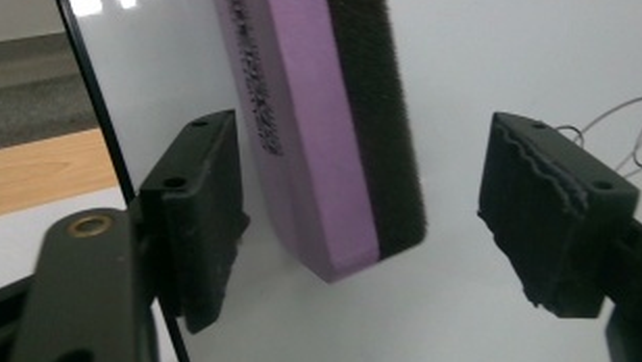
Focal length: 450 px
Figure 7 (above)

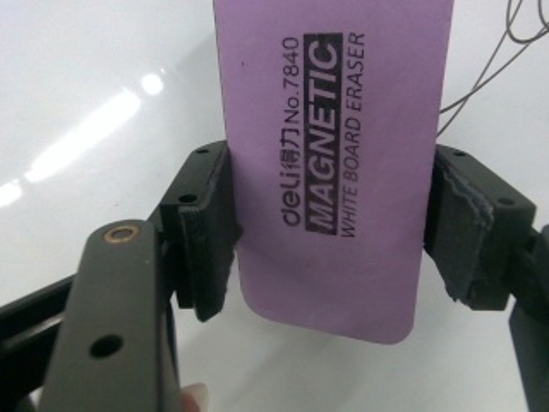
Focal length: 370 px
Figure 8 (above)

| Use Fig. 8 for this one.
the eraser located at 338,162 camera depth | 4 inches |
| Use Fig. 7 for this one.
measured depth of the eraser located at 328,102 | 4 inches |
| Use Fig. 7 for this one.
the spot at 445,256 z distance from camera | 7 inches |
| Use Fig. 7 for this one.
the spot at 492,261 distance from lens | 8 inches |
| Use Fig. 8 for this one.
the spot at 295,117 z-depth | 4 inches |
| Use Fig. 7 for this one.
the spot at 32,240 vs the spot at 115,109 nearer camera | the spot at 115,109 |
